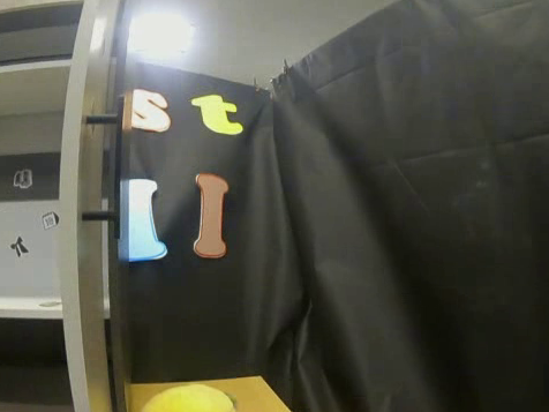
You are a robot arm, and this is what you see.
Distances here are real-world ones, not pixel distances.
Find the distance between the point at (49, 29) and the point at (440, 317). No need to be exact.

approximately 1190 mm

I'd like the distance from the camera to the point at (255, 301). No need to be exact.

approximately 1262 mm

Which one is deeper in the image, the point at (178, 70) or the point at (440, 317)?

the point at (178, 70)

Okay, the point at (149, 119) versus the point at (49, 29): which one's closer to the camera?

the point at (49, 29)

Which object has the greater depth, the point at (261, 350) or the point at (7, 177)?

the point at (261, 350)

